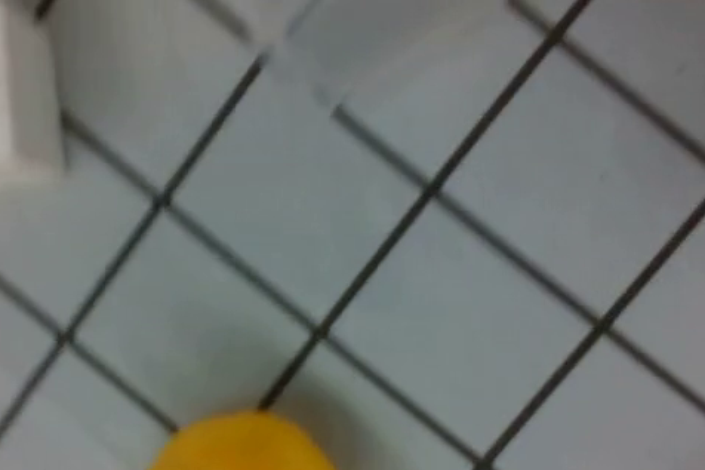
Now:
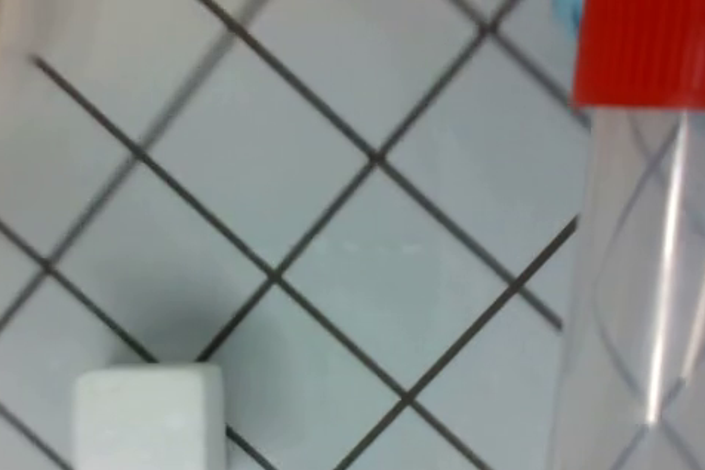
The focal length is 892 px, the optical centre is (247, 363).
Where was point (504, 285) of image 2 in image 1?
out of view
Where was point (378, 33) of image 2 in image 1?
out of view
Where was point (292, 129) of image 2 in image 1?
out of view
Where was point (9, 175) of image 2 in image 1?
out of view
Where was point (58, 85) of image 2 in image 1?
out of view
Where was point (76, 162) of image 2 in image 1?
out of view
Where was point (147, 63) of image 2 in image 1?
out of view
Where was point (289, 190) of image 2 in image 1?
out of view
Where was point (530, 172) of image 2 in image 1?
out of view
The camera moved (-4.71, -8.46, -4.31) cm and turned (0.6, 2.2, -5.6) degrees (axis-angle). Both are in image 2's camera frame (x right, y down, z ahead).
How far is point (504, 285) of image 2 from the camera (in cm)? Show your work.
Same point in image 1: out of view, so can't triangulate
Depth ≈ 26.3 cm
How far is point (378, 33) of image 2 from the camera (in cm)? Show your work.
Same point in image 1: out of view, so can't triangulate
Depth ≈ 26.0 cm
